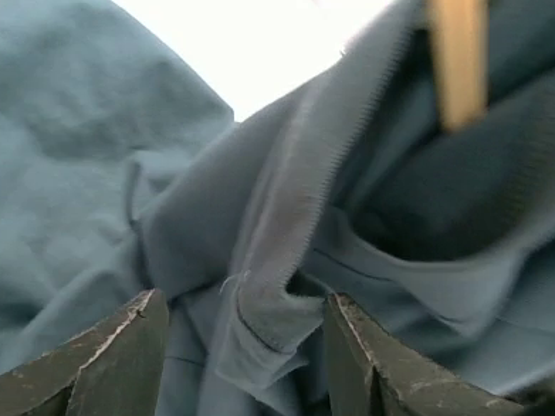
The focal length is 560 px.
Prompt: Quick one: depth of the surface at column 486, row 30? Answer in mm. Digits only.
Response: 125

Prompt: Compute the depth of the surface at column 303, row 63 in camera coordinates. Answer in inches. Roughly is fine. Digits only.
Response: 21

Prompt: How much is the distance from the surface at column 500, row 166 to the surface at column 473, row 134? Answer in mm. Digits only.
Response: 11

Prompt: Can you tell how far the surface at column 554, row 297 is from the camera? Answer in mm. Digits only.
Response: 148

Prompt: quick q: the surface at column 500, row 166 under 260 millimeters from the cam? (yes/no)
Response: yes

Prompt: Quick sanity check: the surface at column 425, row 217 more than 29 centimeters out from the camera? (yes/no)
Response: no

